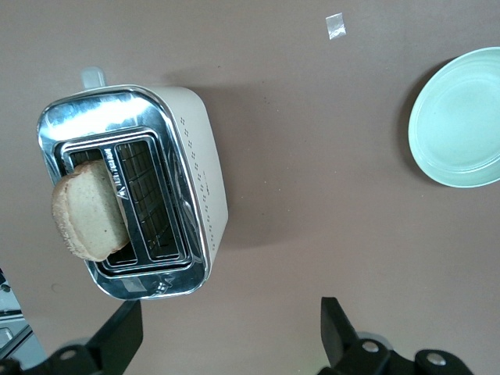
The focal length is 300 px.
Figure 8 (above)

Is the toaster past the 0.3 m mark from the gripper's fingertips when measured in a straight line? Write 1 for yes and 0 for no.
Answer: 0
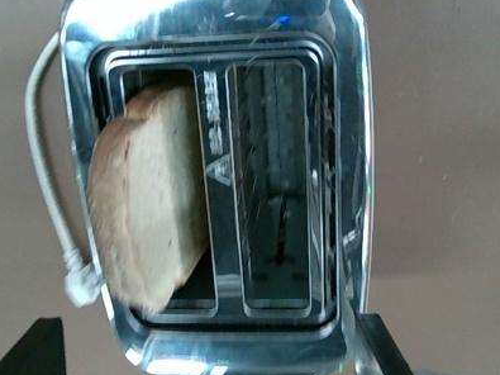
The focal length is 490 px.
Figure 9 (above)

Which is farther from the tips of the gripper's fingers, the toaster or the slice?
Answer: The toaster
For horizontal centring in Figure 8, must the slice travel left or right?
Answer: Right
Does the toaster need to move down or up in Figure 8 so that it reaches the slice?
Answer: Down
